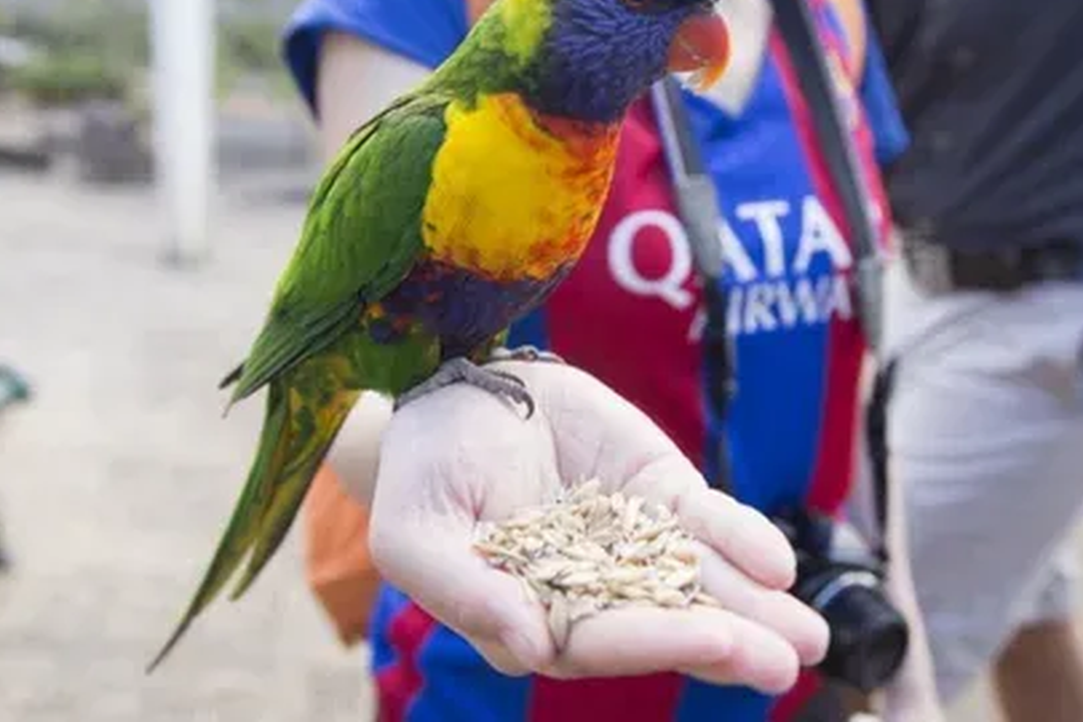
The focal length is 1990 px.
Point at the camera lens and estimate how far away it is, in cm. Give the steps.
Location: (862, 632)
Edges: (846, 576), (878, 688)
Span in the image = √((878 − 846)² + (688 − 576)²) = 116 px
True span ≈ 4.9 cm
Depth = focal length × true span / span in the image = 1990 × 4.9 / 116 = 84.1 cm
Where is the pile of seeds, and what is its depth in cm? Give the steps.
Location: (594, 554)
Edges: (477, 541), (699, 568)
Span in the image = √((699 − 477)² + (568 − 541)²) = 224 px
True span ≈ 6.9 cm
Depth = focal length × true span / span in the image = 1990 × 6.9 / 224 = 61.3 cm
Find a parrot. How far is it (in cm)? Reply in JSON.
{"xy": [458, 212], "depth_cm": 59.6}
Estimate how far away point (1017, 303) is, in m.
1.195
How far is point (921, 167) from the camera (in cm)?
122.1
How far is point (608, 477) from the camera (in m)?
0.632
